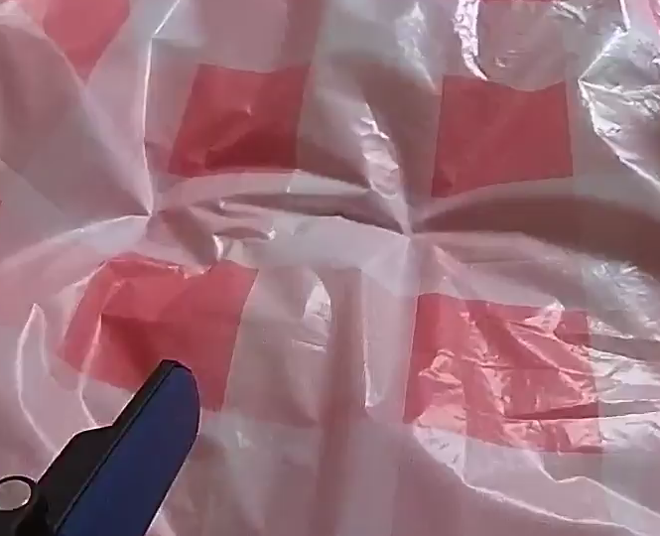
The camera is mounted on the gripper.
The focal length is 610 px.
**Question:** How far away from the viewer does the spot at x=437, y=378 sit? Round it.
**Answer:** 19 centimetres

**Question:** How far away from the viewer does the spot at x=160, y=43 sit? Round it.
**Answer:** 29 centimetres

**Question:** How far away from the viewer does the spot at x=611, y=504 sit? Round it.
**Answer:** 14 centimetres

